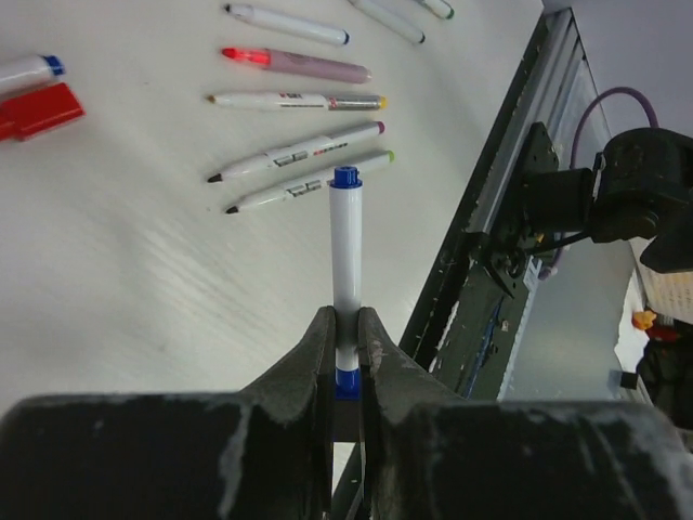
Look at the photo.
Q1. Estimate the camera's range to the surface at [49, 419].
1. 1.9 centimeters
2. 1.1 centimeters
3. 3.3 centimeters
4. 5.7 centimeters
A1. 3.

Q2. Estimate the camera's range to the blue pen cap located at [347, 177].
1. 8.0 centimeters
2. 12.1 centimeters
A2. 2.

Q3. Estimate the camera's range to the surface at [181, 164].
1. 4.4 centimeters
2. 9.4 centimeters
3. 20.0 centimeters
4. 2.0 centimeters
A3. 3.

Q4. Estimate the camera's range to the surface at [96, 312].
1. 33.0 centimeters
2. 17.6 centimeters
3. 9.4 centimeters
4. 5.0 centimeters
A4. 2.

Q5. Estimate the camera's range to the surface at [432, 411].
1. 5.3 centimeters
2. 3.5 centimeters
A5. 2.

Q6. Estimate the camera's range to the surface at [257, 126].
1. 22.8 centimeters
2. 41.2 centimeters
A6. 1.

